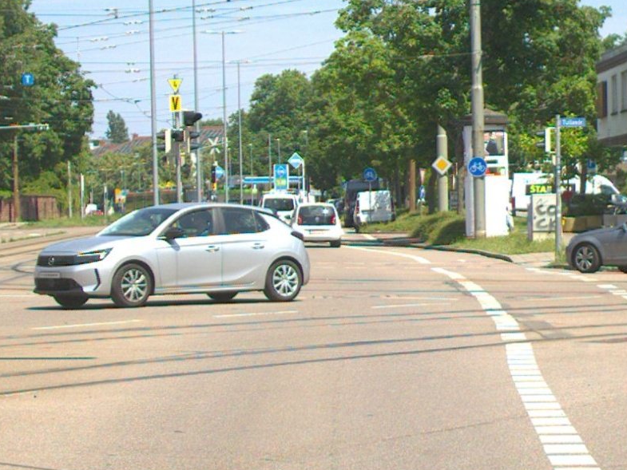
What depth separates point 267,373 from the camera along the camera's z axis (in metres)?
23.5

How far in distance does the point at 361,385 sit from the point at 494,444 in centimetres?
519

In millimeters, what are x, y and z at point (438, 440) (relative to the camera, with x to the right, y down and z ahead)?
(768, 1266, 16878)

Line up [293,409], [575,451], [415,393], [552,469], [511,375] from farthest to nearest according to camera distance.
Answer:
[511,375] → [415,393] → [293,409] → [575,451] → [552,469]

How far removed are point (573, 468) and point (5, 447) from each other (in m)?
3.72

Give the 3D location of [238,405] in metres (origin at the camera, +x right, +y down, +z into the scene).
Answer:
(-0.55, 1.24, 19.98)

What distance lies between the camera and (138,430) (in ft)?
59.0

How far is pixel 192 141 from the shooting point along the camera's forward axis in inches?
2592

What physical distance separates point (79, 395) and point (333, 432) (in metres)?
3.83

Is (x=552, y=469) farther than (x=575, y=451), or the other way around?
(x=575, y=451)

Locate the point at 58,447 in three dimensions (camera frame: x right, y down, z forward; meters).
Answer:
(-1.56, 1.29, 16.73)

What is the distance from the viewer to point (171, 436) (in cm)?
1737

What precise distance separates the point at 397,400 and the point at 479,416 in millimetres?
1328

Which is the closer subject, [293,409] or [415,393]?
[293,409]

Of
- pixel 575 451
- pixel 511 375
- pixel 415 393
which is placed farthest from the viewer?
pixel 511 375

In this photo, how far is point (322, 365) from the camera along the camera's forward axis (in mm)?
24471

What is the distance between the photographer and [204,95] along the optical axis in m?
65.9

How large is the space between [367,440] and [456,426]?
1172 millimetres

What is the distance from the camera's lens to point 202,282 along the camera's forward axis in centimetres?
3774

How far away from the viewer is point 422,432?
1761cm

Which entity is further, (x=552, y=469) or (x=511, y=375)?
(x=511, y=375)

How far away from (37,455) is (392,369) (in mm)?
7889

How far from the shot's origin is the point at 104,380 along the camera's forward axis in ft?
74.8
